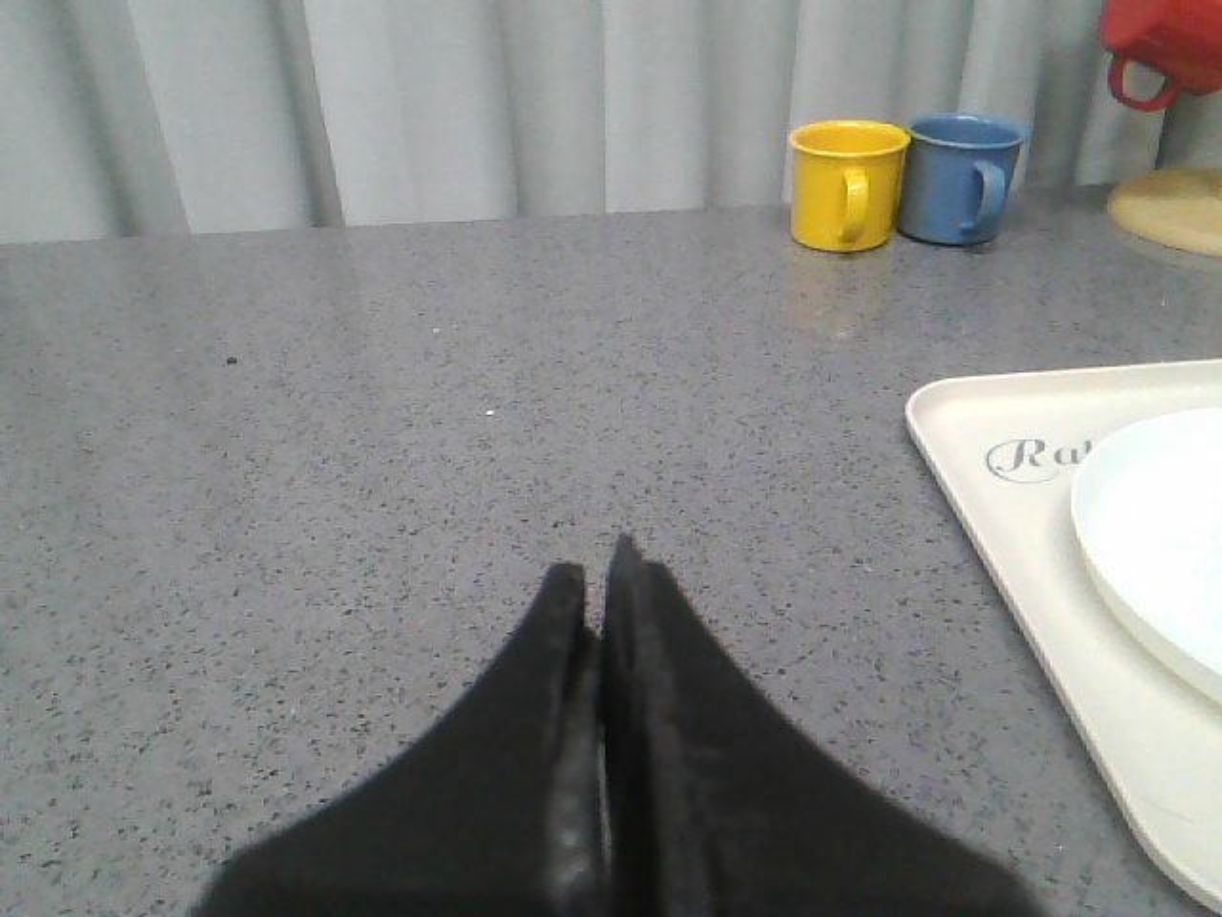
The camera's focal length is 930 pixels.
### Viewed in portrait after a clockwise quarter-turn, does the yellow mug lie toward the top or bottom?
Bottom

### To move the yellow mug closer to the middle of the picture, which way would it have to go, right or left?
Left

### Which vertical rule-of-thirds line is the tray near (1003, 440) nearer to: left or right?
Right

